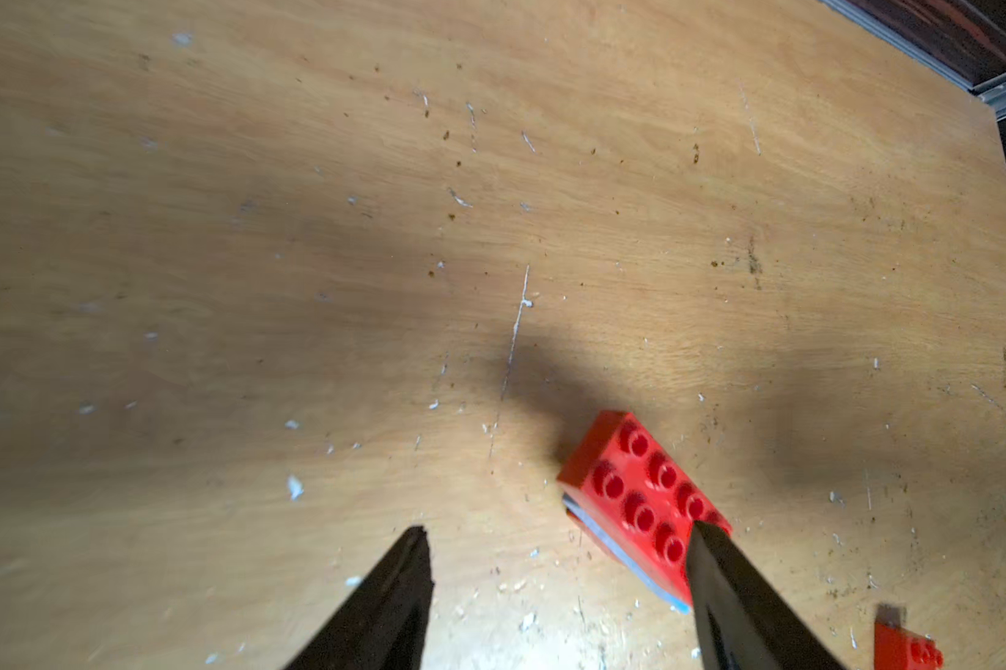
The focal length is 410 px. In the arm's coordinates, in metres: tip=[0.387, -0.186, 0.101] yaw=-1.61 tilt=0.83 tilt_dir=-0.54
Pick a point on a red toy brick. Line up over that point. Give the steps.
Red toy brick: at (907, 647)
Spot straight below the gripper: (453, 488)
Gap right in the picture: about 0.285 m
Gap up in the picture: about -0.106 m
Picture right, in the arm's axes = (cos(yaw), sin(yaw)) = (cos(-1.61), sin(-1.61)) = (-0.039, -0.999)
Picture up, in the arm's axes = (-sin(yaw), cos(yaw)) = (0.999, -0.039)
Move = gap right * picture right + gap up * picture up = 0.285 * (-0.039, -0.999) + (-0.106) * (0.999, -0.039) = (-0.117, -0.281) m
Target = tip + move = (0.387, -0.186) + (-0.117, -0.281) = (0.270, -0.467) m
Length of the move = sqrt((-0.117)^2 + (-0.281)^2) = 0.304 m
Lined up already (within 0.02 m)? 0.304 >= 0.02, so no
